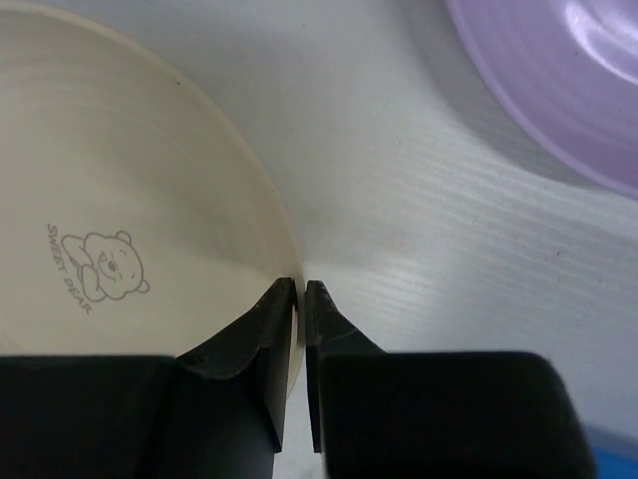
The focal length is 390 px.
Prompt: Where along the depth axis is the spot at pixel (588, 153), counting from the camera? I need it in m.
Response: 0.120

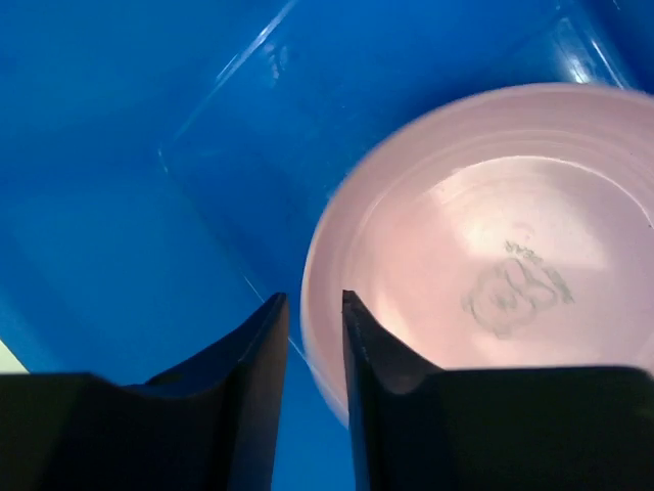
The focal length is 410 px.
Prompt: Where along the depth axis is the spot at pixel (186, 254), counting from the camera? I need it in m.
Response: 0.251

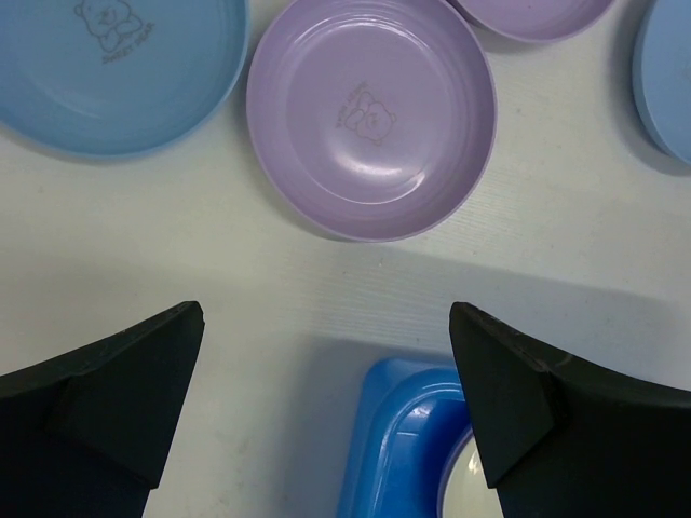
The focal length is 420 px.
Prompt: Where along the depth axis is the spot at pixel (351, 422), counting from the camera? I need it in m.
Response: 0.376

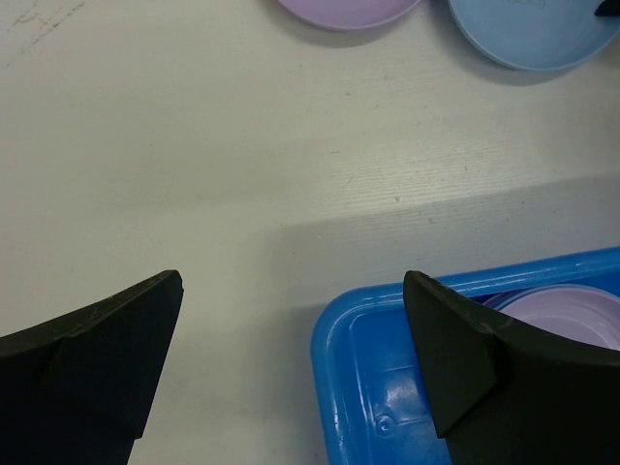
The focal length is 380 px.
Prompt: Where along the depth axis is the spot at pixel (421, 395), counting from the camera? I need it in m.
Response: 0.387

